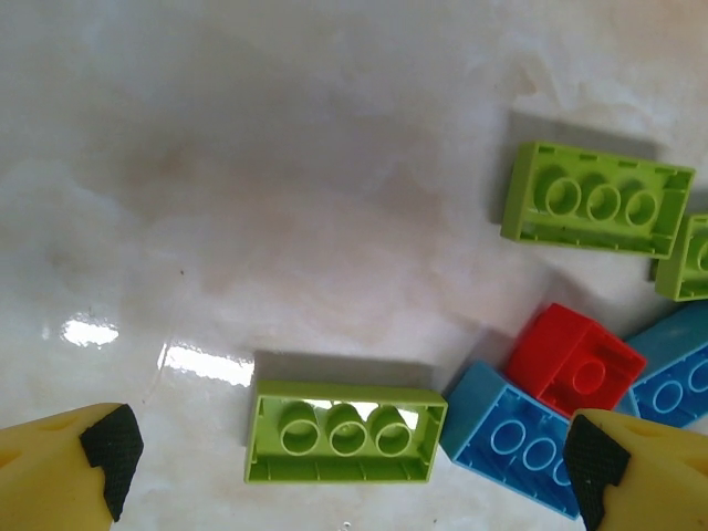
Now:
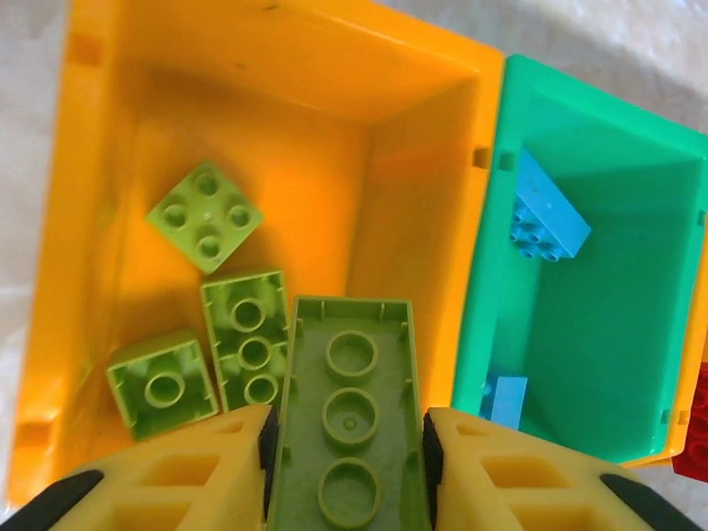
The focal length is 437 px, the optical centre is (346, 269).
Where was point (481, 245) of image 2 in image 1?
out of view
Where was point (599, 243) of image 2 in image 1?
out of view
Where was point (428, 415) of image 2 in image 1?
on the gripper
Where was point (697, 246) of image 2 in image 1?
out of view
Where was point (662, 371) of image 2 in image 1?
out of view
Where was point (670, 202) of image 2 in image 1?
out of view
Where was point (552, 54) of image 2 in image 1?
out of view
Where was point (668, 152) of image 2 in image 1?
out of view
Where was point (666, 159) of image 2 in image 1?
out of view
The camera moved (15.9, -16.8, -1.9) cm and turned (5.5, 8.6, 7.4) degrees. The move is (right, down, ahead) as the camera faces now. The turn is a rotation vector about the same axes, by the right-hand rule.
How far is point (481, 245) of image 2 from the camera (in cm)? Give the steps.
In image 1: out of view, so can't triangulate
Depth ≈ 14.3 cm
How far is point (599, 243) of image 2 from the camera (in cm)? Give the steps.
In image 1: out of view, so can't triangulate
Depth ≈ 22.3 cm
